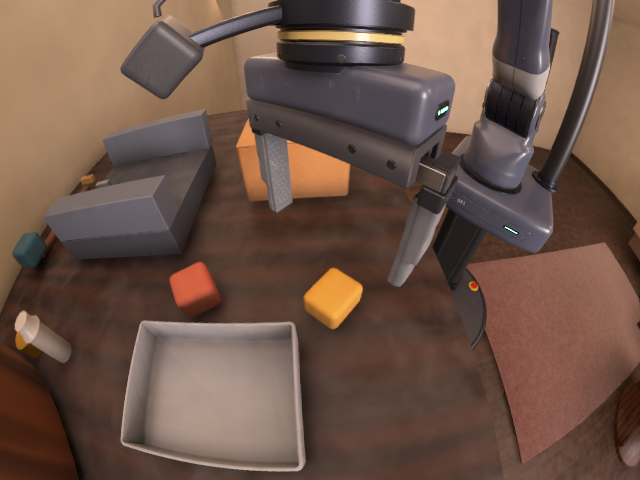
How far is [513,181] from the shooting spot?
41.9 cm

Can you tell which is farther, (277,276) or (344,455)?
(277,276)

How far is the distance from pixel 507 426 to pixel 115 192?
4.911 ft

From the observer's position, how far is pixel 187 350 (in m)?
0.21

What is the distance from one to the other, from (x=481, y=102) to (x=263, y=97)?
3.43 metres

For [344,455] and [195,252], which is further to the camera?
[195,252]

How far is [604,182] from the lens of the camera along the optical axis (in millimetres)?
2195

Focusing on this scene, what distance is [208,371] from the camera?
202 millimetres

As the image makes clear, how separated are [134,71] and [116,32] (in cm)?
94.0

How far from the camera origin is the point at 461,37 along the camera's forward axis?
73.71 inches

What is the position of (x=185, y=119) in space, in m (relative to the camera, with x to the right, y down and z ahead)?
(-0.220, -0.197, 0.356)

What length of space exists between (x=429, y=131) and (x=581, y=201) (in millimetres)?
3568

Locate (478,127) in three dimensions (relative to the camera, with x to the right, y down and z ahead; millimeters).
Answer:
(320, -227, 426)

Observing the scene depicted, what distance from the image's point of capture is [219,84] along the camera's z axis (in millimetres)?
1607

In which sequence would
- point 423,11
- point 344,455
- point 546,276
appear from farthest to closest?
point 423,11 > point 546,276 > point 344,455

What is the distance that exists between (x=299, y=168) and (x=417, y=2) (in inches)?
107.06

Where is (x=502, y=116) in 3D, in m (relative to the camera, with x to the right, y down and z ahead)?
(0.341, -0.231, 0.366)

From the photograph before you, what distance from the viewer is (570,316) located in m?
1.05

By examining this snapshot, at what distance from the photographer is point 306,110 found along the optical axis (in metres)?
0.12

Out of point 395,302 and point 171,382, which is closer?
point 171,382

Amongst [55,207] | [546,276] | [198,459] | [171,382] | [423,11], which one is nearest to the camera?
[198,459]

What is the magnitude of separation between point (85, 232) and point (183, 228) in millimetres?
150

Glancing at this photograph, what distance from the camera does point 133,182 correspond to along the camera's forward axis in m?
0.25
